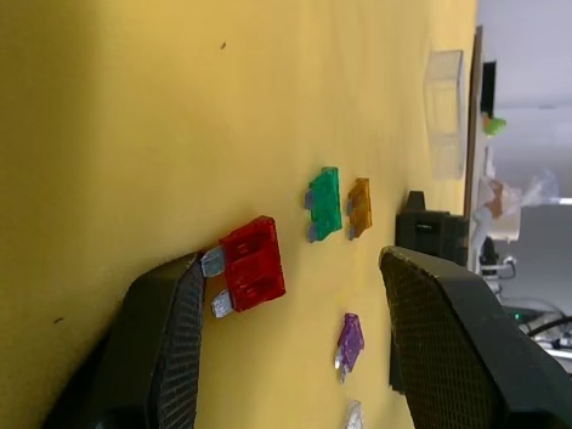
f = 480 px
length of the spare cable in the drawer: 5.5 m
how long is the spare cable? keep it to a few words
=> 5.5 m
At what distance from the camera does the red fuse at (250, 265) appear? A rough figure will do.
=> 0.10 meters.
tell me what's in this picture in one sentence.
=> a gripper is reaching toward small colorful blade fuses on a yellow surface, with a clear container and other clutter in the background.
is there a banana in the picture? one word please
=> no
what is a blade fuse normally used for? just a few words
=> protecting circuits from too much current
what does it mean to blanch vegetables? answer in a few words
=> boil briefly, then chill in ice water
